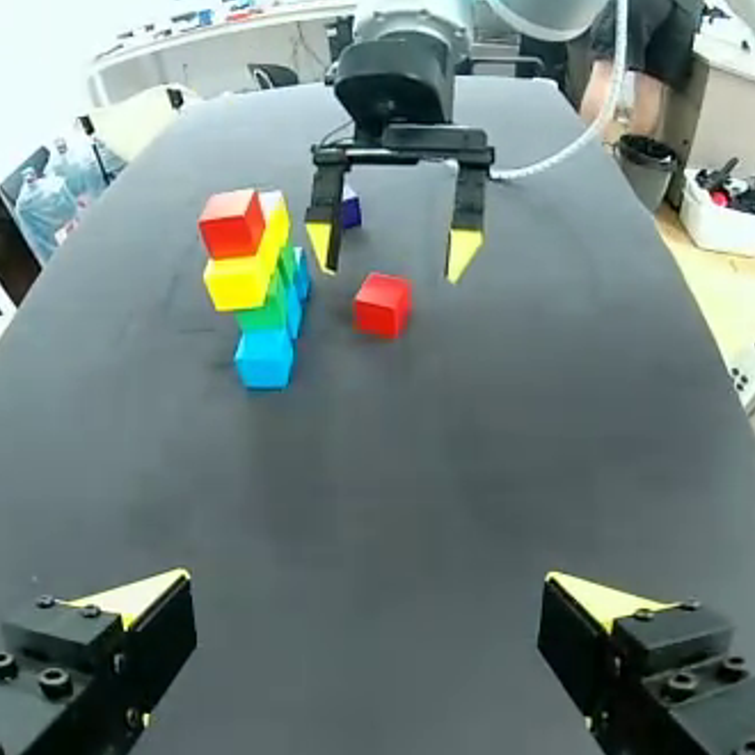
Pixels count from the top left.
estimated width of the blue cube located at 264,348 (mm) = 40
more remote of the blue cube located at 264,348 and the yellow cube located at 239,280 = blue cube
